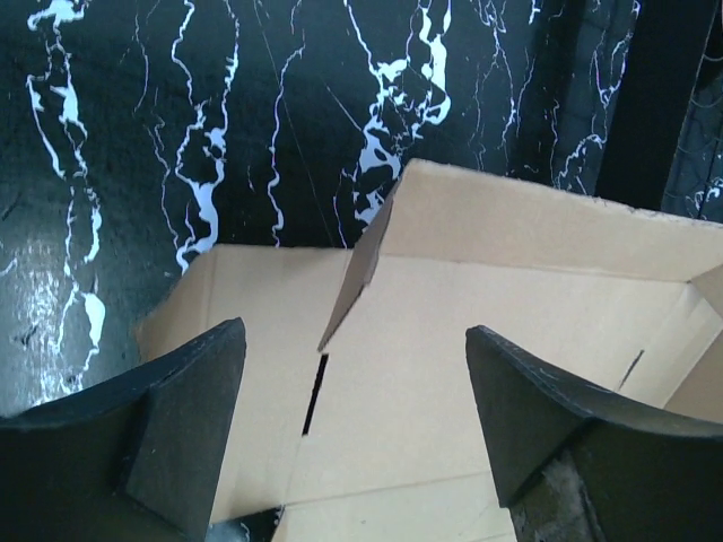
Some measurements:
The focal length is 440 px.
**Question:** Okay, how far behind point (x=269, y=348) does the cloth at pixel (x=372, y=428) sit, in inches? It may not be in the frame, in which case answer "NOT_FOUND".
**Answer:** NOT_FOUND

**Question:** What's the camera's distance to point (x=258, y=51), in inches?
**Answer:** 8.9 inches.

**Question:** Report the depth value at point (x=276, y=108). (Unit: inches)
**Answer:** 9.3 inches.

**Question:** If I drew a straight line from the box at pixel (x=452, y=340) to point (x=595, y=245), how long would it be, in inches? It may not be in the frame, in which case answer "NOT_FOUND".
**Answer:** 3.7 inches.

